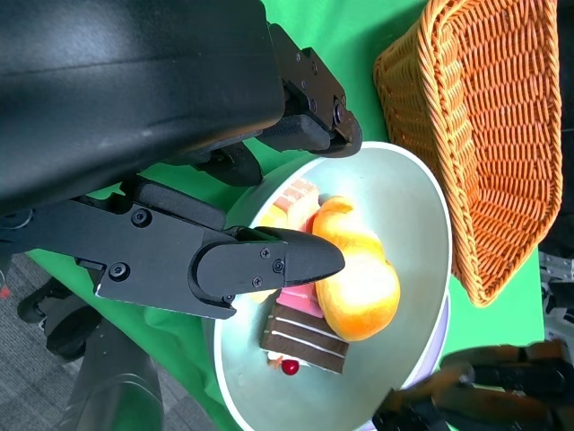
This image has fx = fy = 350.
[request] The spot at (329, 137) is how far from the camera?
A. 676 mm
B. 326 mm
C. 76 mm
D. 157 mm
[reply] D
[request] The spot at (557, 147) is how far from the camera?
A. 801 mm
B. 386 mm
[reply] B
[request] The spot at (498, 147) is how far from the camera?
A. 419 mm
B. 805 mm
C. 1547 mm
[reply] A
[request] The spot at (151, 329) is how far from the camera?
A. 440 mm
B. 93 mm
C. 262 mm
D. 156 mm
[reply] C
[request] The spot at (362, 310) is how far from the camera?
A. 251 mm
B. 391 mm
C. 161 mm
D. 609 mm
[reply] A
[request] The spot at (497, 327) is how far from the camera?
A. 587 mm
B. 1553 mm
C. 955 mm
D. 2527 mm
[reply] A
